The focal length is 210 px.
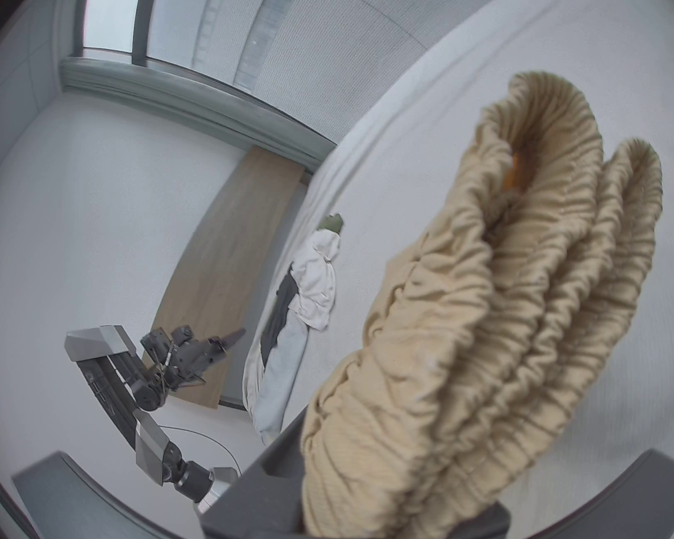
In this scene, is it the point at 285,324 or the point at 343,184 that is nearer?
the point at 285,324

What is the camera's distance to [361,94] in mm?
1006

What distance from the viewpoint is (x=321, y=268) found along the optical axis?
48.3 centimetres

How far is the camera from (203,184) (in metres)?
1.141

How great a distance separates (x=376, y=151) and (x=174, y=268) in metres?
1.044

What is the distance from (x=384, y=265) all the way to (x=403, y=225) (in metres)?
0.067

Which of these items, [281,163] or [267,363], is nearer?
[267,363]

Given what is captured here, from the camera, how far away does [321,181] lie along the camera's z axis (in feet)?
3.477

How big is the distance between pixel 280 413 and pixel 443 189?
528 millimetres

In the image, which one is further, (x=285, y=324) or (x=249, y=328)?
(x=249, y=328)

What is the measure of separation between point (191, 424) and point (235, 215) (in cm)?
108.0

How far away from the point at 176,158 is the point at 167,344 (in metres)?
1.305

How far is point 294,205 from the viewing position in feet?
4.286

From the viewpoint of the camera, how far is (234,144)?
1.302m

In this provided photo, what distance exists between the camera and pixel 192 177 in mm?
1116

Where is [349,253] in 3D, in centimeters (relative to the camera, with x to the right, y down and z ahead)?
(2.6, -3.4, 44.4)

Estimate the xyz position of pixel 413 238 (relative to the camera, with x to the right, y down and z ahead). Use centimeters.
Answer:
(10.4, -4.3, 28.3)

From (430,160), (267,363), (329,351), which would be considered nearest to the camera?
(430,160)

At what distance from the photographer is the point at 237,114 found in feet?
3.486

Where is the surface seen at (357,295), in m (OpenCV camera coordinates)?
(0.034, 0.044, 0.359)

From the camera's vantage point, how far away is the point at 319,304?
43.9 cm

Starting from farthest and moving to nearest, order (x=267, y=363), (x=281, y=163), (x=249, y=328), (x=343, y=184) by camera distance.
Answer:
(x=281, y=163) > (x=249, y=328) > (x=343, y=184) > (x=267, y=363)

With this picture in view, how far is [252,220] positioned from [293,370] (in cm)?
93.8
